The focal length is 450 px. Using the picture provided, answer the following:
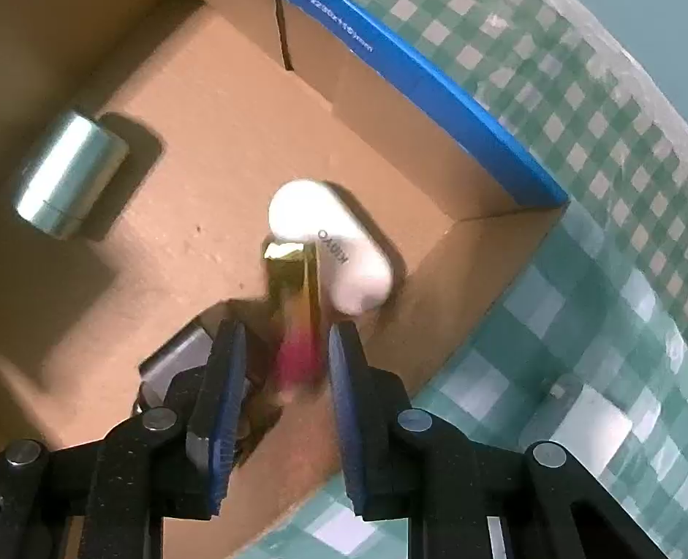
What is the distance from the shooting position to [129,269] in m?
0.227

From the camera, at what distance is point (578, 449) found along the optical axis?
0.229m

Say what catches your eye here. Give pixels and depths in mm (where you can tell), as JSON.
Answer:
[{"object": "white case", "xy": [341, 246], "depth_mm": 210}, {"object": "gold-and-pink bar", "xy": [297, 327]}, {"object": "open cardboard box", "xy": [377, 42], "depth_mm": 129}]

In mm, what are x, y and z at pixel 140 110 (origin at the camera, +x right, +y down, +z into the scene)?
(-113, -93, 221)

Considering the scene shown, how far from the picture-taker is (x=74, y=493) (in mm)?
63

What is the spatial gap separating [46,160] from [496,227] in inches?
8.30

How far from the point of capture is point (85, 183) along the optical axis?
191mm

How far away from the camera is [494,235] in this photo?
0.172 m

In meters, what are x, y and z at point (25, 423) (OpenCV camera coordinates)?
(-0.198, 0.101, 0.227)

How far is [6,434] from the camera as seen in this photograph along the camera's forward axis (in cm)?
22.4

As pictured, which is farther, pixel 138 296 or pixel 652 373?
pixel 652 373

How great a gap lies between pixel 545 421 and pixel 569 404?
0.064 ft

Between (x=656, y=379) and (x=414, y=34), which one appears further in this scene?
(x=414, y=34)

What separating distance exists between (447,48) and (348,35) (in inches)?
20.47

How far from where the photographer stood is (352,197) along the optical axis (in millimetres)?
235

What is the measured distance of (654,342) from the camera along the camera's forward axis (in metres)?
0.259

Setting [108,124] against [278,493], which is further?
[108,124]

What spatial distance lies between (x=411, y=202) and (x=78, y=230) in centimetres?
18.7
